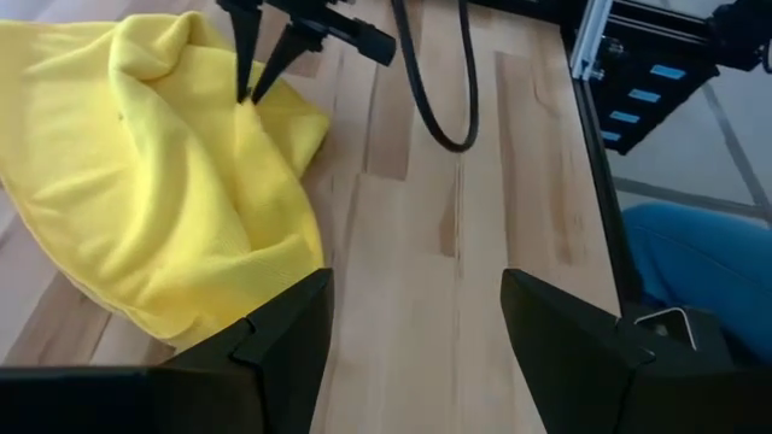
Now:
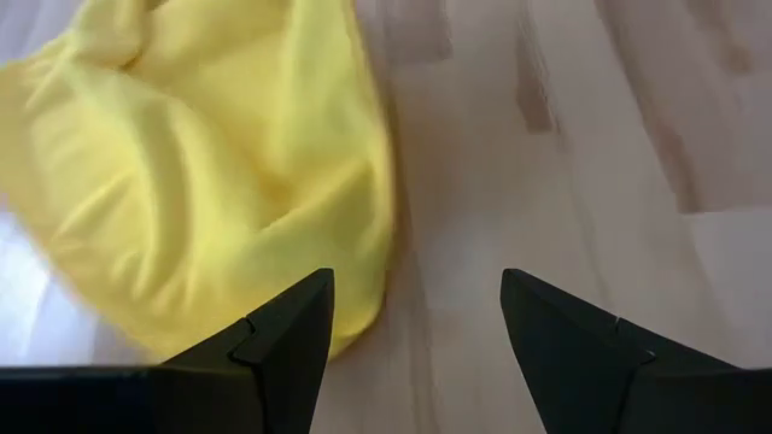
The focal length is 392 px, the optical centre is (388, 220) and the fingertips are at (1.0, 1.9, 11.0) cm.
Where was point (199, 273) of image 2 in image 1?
[169, 274]
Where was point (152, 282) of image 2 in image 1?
[119, 269]
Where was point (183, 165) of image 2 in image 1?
[185, 187]
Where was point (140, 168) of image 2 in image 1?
[145, 174]
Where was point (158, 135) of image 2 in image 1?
[174, 156]
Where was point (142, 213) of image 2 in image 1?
[126, 209]
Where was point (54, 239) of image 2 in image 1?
[28, 201]
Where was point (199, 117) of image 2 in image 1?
[208, 157]
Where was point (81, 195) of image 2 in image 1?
[67, 171]
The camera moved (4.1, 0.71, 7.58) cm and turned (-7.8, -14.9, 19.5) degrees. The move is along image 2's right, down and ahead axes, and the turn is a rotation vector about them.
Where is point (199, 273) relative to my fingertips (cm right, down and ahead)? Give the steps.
Same point in image 1: (169, 274)
Lens distortion: small
Without the rotation = (169, 274) rotated by (7.8, 14.9, -19.5) degrees = (307, 265)
Parallax in x = 307 - 199 = 108 px
Pixels from centre = 307 - 388 = -81 px
Depth = (focal length * move right - pixels from centre * move ahead) / parallax = (392 * 4.1 - (-81) * 7.58) / 108 = (1607.2 - (-613.98)) / 108 = 2221.18 / 108 = 20.6 cm
Right of the camera = (x - centre x) * depth / focal length = (199 - 388) * 20.6 / 392 = -9.9 cm
Down from the camera = (y - centre y) * depth / focal length = (273 - 220) * 20.6 / 392 = 2.8 cm
Offset = (right, down, depth) - fingertips = (-9.9, 2.8, 20.6) - (1.0, 1.9, 11.0) = (-10.9, 0.9, 9.6) cm
Between the fingers? no
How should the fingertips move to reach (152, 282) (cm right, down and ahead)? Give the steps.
Same point in image 1: (119, 269)
Lens distortion: small
Without the rotation = (119, 269) rotated by (7.8, 14.9, -19.5) degrees = (269, 273)
Parallax in x = 269 - 152 = 117 px
Pixels from centre = 269 - 388 = -119 px
Depth = (focal length * move right - pixels from centre * move ahead) / parallax = (392 * 4.1 - (-119) * 7.58) / 117 = (1607.2 - (-902.02)) / 117 = 2509.22 / 117 = 21.4 cm
Right of the camera ~ -13.0 cm
Down from the camera ~ 3.5 cm
Offset = (right, down, depth) - fingertips = (-13.0, 3.5, 21.4) - (1.0, 1.9, 11.0) = (-14.0, 1.6, 10.4) cm
Between the fingers? no
